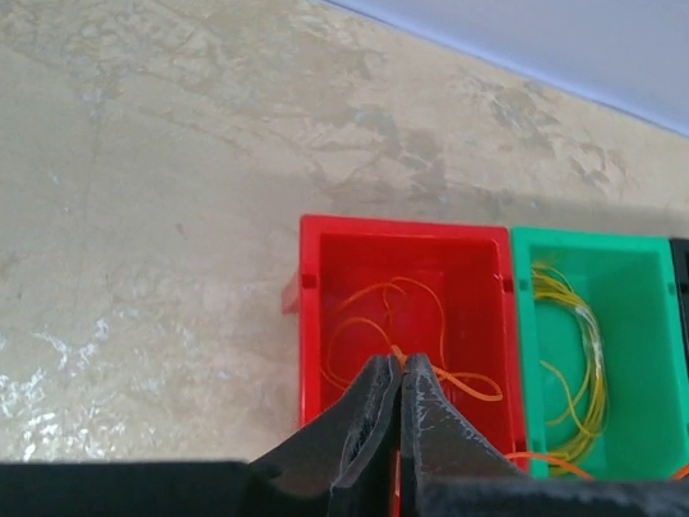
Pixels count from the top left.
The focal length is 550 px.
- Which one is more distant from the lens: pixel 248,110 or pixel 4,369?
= pixel 248,110
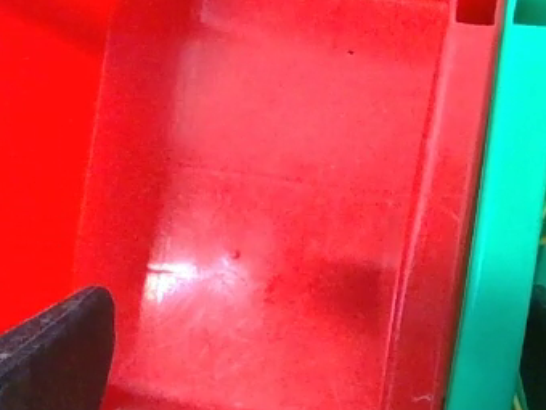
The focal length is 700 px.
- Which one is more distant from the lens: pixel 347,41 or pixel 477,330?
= pixel 347,41
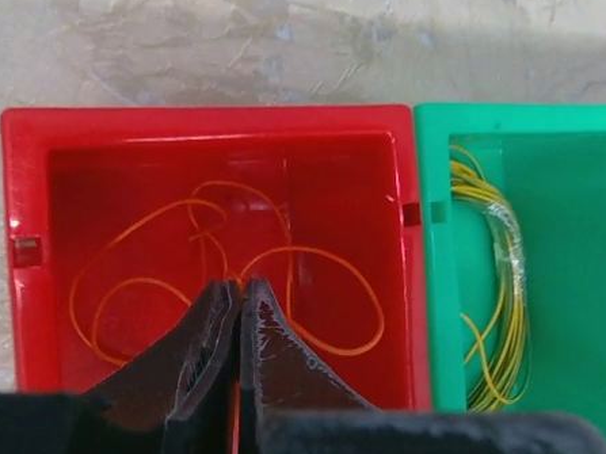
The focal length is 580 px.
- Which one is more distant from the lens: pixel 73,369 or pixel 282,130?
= pixel 73,369
